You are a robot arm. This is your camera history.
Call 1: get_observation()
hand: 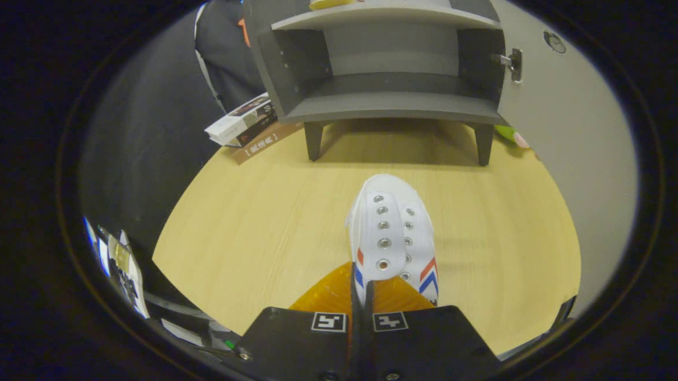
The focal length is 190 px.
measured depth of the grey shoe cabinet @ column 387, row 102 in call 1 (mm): 235
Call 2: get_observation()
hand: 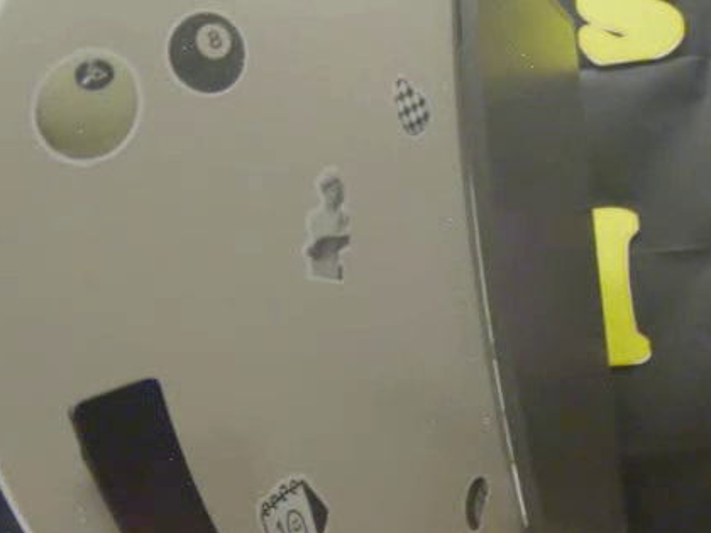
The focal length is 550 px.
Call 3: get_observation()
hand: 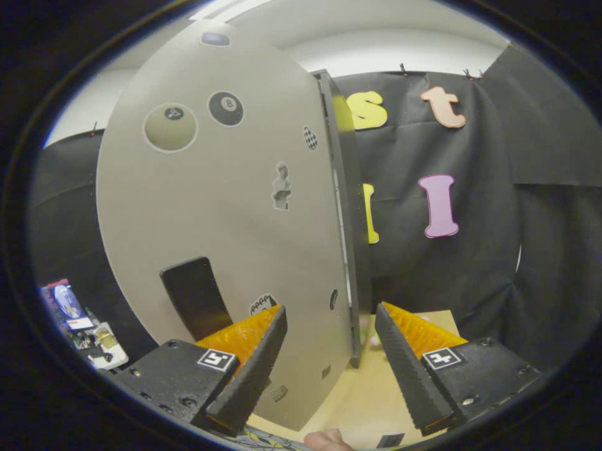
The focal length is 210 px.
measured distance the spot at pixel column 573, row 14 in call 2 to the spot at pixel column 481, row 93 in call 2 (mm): 711
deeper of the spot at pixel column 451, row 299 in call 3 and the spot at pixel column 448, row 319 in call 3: spot at pixel column 451, row 299 in call 3
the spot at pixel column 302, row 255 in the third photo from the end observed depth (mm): 237
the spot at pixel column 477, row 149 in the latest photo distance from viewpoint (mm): 640
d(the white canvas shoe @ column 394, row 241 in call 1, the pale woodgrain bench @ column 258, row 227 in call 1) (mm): 234
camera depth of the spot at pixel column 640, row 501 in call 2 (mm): 858
